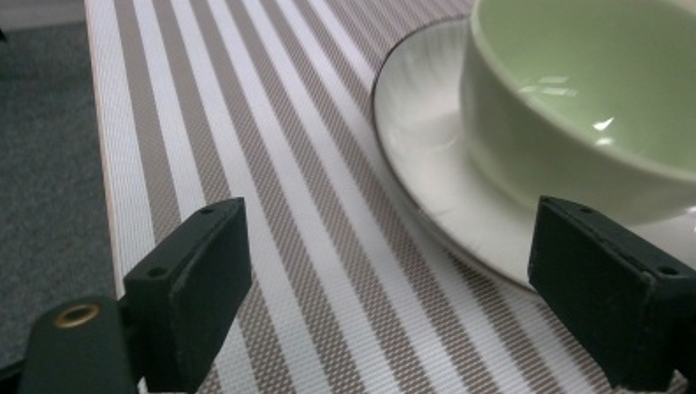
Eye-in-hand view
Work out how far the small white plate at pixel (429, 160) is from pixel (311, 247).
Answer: 7.9 centimeters
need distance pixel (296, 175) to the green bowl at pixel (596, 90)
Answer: 16.1 centimeters
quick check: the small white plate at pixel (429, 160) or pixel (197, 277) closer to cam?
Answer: Pixel (197, 277)
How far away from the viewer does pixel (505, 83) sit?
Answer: 12.2 centimeters
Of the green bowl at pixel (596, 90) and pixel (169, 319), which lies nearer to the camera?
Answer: Pixel (169, 319)
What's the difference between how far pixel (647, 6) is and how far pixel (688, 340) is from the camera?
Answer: 11.0 centimeters
